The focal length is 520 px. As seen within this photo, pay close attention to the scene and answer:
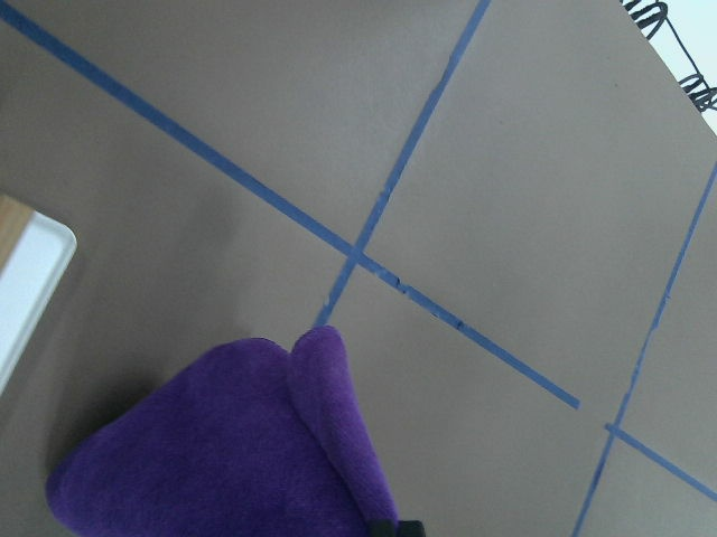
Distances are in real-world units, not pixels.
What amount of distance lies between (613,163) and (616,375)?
24.2 cm

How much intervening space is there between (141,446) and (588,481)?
507 millimetres

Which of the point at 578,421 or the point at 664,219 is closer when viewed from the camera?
the point at 578,421

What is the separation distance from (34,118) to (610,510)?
0.686 metres

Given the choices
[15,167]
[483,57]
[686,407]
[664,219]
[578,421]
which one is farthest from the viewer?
[686,407]

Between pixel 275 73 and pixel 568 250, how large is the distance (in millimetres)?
351

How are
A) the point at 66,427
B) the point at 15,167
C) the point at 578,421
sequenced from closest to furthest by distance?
the point at 15,167, the point at 66,427, the point at 578,421

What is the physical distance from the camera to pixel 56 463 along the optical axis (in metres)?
0.334

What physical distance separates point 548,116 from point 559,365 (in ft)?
0.850

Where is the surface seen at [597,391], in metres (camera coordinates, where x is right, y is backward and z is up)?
(0.269, -0.587, -0.135)

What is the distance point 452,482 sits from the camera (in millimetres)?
493

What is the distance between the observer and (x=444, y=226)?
1.550 ft

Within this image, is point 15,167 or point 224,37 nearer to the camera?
point 15,167

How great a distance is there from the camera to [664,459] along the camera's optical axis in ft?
2.159

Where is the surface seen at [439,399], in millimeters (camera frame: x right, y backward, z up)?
(74, -481, -118)

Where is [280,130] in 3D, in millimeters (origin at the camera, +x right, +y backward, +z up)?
(-59, -393, 107)

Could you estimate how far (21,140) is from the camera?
1.037ft

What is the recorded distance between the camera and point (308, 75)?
15.82 inches

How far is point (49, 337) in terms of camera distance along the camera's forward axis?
32.9 cm

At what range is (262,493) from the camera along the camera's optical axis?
0.637ft

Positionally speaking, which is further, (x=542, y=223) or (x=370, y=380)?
(x=542, y=223)

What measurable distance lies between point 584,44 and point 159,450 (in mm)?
550

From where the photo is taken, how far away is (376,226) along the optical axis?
438 millimetres
